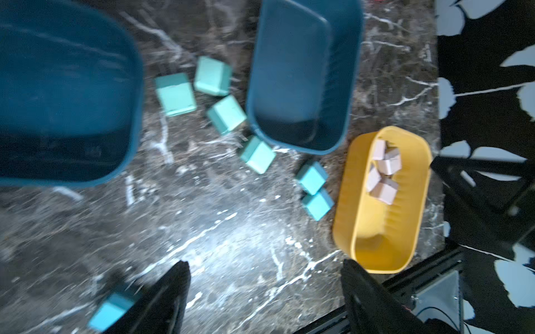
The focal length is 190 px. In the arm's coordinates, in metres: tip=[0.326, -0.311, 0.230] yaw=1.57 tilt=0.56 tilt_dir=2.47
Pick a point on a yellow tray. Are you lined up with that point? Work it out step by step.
Yellow tray: at (376, 228)
Spot straight below the gripper: (214, 192)
Gap right in the image ≈ 0.350 m
Gap up in the image ≈ -0.102 m
Image right, in the arm's axes = (cos(yaw), sin(yaw)) = (cos(1.57), sin(1.57)) = (0.001, 1.000)
Image up, in the arm's axes = (-sin(yaw), cos(yaw)) = (-1.000, 0.001)
Move = gap right × image right + gap up × image up = 0.350 × (0.001, 1.000) + (-0.102) × (-1.000, 0.001) = (0.102, 0.350) m
Goal = tip + move = (0.326, -0.311) + (0.102, 0.350) = (0.428, 0.039) m
Length of the move = √(0.102² + 0.350²) = 0.365 m
Lined up (within 0.02 m)? 0.365 ≥ 0.02, so no
